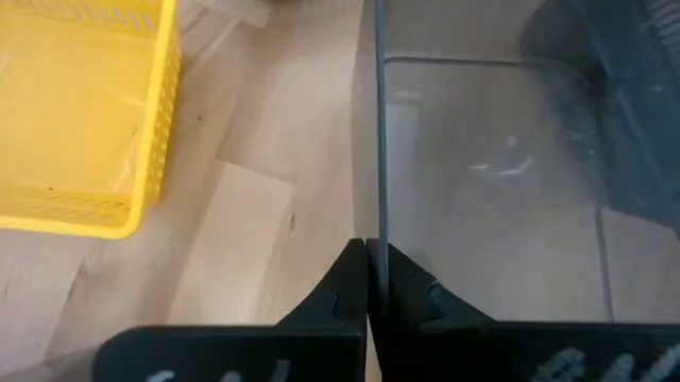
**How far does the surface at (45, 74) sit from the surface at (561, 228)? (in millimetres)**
It's about 310 millimetres.

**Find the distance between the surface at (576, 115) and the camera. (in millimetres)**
It's roughly 222 millimetres from the lens.

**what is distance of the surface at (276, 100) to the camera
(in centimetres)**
It's roughly 19.4 centimetres from the lens.

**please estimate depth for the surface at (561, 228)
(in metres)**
Close to 0.219 metres.

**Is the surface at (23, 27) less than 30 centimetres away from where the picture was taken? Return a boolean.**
True

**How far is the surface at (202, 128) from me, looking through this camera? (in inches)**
Depth: 7.4 inches.

